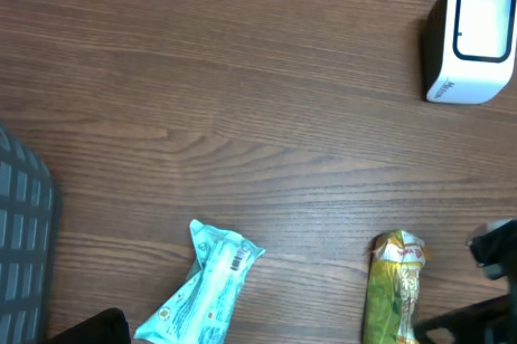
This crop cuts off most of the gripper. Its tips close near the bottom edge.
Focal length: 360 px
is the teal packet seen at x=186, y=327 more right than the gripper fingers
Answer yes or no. no
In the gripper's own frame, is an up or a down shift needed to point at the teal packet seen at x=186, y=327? down
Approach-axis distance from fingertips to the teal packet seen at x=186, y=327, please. around 178 millimetres
